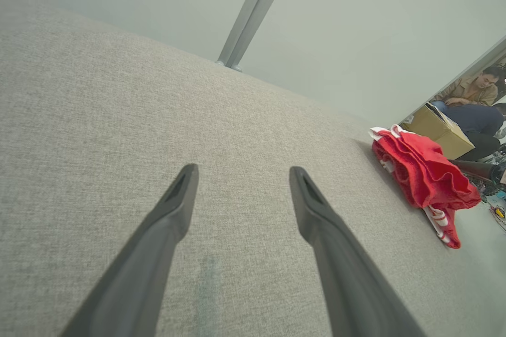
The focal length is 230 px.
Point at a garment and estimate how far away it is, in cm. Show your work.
Location: (424, 177)
Edges: (405, 196), (448, 160)
Size in the image = sqrt((448 - 405)^2 + (196 - 160)^2) = 56 px
True size ≈ 7.6 cm
Distance from the camera = focal length * true size / size in the image = 230 * 7.6 / 56 = 31.2 cm
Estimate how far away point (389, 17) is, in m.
0.65
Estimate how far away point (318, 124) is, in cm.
35.9
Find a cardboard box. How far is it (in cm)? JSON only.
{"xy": [438, 128], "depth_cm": 96.1}
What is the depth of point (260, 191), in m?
0.20
